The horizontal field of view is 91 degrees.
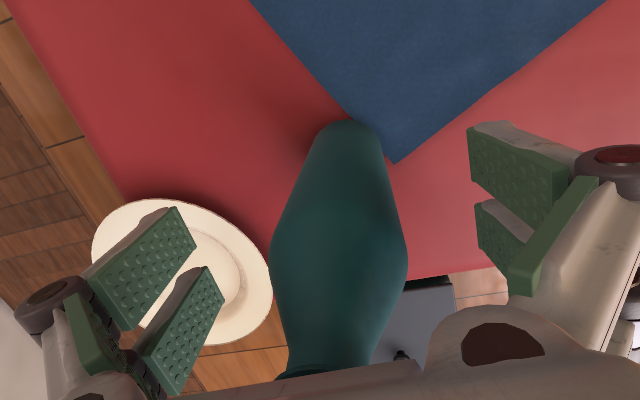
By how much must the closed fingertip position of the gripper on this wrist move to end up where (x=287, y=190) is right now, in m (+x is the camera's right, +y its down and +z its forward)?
(-0.032, -0.019, 0.148)

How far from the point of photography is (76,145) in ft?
1.18

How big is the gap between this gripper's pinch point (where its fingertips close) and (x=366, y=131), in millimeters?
114

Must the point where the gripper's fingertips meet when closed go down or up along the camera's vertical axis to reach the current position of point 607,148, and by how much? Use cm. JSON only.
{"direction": "up", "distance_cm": 2.1}

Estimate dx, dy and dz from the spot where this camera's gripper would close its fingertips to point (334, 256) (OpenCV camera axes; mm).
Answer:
(1, 7, -30)

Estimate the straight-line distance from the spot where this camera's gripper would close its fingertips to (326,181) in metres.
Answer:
0.02

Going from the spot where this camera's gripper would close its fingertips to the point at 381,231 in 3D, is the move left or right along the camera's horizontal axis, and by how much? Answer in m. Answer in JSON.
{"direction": "right", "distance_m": 0.018}

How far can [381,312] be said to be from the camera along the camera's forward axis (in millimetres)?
96

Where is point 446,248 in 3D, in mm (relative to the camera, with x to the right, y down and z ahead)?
(115, 44, 288)

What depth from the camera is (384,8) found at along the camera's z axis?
21.0cm

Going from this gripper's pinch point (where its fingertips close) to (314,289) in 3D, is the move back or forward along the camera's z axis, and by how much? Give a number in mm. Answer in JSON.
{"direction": "back", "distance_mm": 36}

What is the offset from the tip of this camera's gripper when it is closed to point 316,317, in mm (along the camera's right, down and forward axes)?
(-5, 22, -42)

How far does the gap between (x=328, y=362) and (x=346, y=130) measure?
6.27 inches

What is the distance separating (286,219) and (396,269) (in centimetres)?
4.3

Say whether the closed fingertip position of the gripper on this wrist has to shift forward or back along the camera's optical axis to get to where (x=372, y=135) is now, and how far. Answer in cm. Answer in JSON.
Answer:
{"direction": "forward", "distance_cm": 9.6}

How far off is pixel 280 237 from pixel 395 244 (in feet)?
0.14

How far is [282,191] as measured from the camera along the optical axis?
27.8 cm

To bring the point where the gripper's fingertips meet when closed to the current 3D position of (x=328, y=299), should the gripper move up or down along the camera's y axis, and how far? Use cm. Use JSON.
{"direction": "down", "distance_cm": 1.8}

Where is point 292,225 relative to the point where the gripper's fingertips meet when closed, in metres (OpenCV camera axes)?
(-0.013, -0.001, -0.015)

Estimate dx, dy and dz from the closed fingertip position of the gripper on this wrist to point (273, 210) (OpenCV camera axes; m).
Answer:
(-0.046, -0.001, 0.159)
